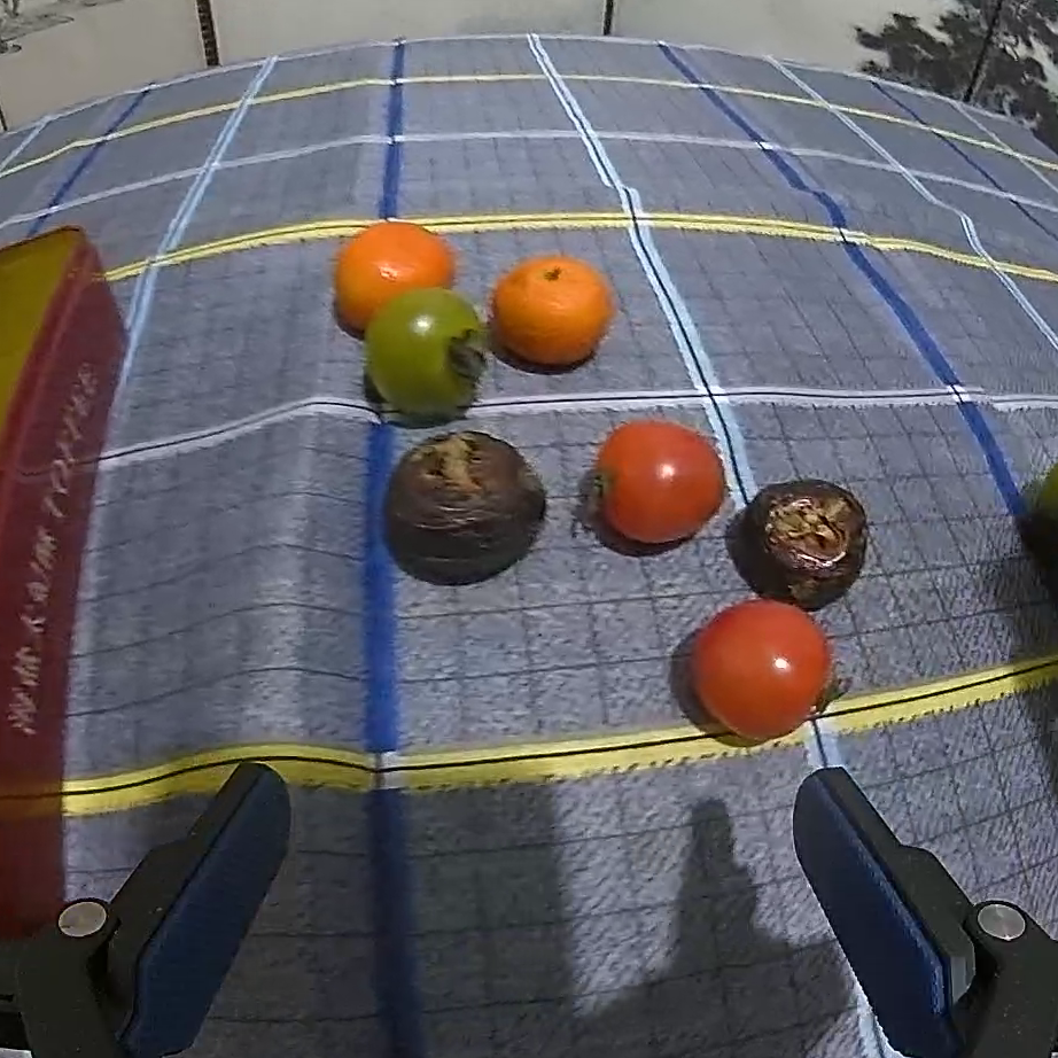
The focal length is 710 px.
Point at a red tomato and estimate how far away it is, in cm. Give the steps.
Location: (762, 658)
Endpoints: (707, 713), (815, 621)
Apparent size = sqrt((815 - 707)**2 + (713 - 621)**2) = 142 px
Real size ~ 3.1 cm
Depth = focal length * real size / apparent size = 710 * 3.1 / 142 = 15.5 cm
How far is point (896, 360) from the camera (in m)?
0.237
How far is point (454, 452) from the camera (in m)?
0.165
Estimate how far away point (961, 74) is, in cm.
62.9
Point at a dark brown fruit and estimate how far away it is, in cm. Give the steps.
Location: (463, 507)
Endpoints: (387, 542), (533, 473)
Apparent size = sqrt((533 - 387)**2 + (542 - 473)**2) = 161 px
Real size ~ 3.9 cm
Depth = focal length * real size / apparent size = 710 * 3.9 / 161 = 17.2 cm
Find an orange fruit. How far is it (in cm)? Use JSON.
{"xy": [393, 258], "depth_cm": 20.4}
